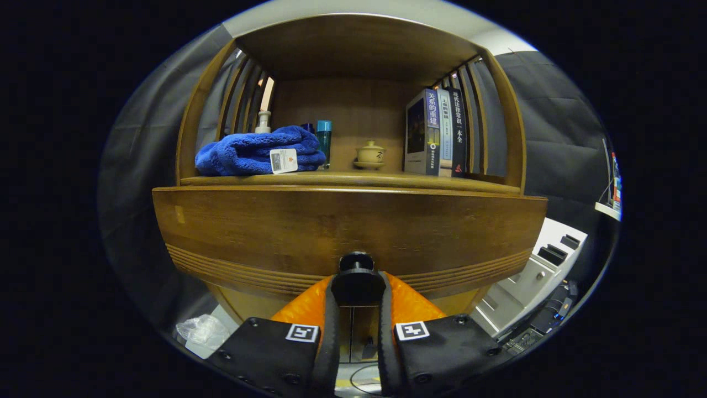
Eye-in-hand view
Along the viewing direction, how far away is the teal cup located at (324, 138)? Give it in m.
Roughly 0.428 m

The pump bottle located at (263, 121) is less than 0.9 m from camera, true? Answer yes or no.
Yes

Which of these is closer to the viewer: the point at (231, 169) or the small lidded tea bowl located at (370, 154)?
The point at (231, 169)

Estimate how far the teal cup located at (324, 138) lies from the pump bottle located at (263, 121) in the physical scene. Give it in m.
Roughly 0.187 m

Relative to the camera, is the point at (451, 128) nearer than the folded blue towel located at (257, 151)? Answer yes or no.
No

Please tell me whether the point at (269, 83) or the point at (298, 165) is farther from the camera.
The point at (269, 83)

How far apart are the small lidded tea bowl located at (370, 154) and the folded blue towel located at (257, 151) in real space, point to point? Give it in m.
Roughly 0.313 m

